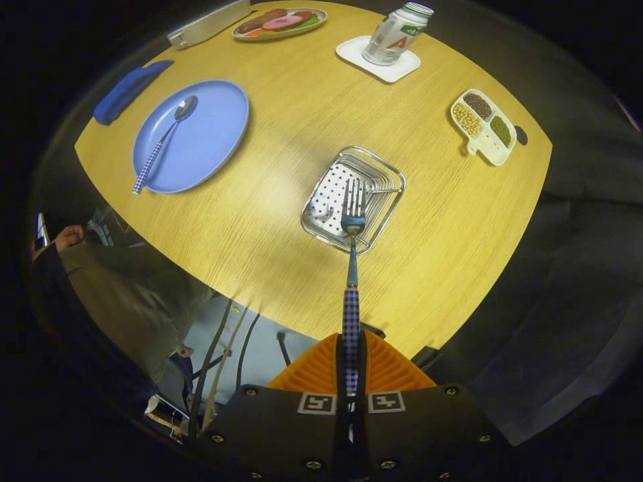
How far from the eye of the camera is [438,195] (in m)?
0.304

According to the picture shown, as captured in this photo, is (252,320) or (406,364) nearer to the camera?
(406,364)

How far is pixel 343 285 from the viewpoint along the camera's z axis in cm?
32.3

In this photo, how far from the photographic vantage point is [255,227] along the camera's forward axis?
0.297 meters

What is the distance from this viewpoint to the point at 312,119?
272mm

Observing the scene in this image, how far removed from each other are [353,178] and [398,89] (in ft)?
0.690

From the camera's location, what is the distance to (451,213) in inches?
12.27

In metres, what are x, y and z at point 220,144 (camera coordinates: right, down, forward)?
(-0.148, -0.156, 0.261)

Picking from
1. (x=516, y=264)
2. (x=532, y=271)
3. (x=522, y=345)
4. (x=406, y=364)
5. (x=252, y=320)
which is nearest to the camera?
(x=406, y=364)

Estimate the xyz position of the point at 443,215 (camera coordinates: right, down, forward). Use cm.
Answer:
(19.3, -4.9, 31.1)

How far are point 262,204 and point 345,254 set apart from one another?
142 mm

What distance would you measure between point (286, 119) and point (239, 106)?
78 millimetres

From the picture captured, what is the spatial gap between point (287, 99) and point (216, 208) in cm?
21.1

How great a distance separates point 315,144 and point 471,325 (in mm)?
487

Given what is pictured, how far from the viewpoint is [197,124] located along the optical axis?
9.86 inches

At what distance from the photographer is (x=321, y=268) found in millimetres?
316

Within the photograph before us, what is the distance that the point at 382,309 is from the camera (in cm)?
33.6

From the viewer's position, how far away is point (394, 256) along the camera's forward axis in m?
0.319

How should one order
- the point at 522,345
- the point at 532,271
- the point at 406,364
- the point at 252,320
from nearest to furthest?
the point at 406,364
the point at 522,345
the point at 532,271
the point at 252,320

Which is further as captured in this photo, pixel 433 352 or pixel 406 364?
pixel 433 352

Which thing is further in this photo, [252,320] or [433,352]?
[252,320]

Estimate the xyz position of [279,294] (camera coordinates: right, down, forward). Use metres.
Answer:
(-0.064, 0.090, 0.317)

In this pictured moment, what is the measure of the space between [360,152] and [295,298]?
0.860ft
